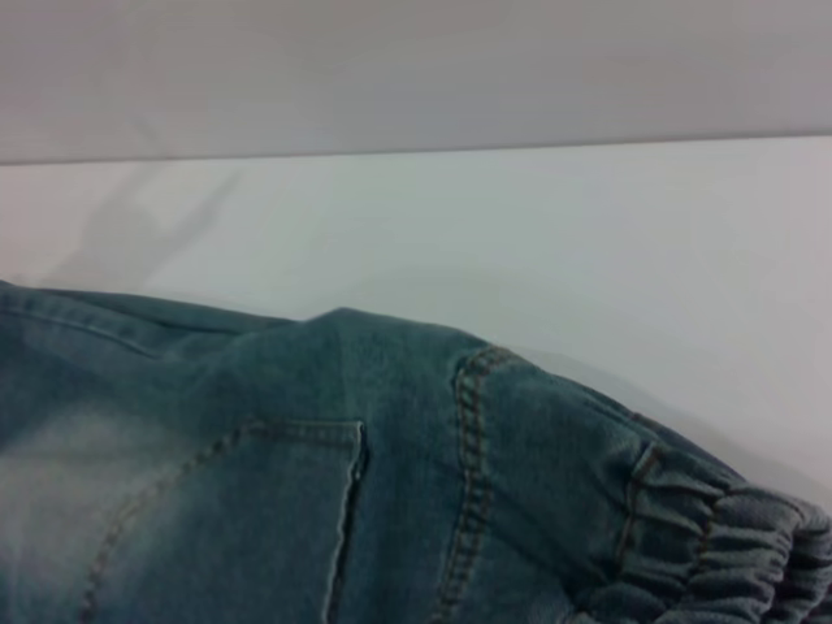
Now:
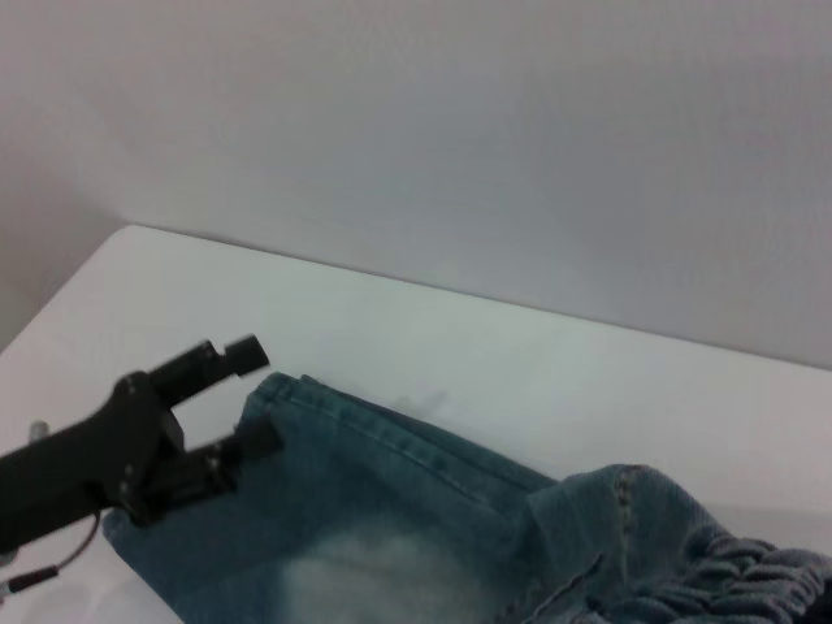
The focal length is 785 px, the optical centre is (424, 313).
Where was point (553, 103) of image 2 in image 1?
out of view
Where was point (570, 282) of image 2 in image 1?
[287, 107]
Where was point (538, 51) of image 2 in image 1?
out of view
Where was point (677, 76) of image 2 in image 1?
out of view
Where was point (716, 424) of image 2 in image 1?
[453, 227]
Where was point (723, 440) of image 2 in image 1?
[459, 240]
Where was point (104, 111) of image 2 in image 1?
out of view
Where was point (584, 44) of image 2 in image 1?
out of view
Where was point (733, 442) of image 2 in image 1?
[470, 240]
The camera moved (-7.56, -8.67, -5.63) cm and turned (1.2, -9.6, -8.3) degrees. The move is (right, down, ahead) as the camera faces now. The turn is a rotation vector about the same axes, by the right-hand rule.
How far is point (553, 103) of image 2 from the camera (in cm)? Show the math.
Match in image 1: out of view, so can't triangulate
Depth by eye ≈ 36.4 cm
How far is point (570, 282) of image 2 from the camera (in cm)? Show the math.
Match in image 1: (287, 107)
Lens distortion: small
Corrected for the turn = (287, 107) rotated by (-1.2, 9.6, 8.3) degrees = (449, 119)
Shift in y = 119 − 282 = -163 px
Pixels from centre = 119 − 313 = -194 px
Depth = (focal length × move down − pixels from centre × move ahead) / shift = (785 × (-8.67) − (-194) × (-5.63)) / (-163) = (-6805.95 − 1092.22) / (-163) = -7898.17 / (-163) = 48.5 cm
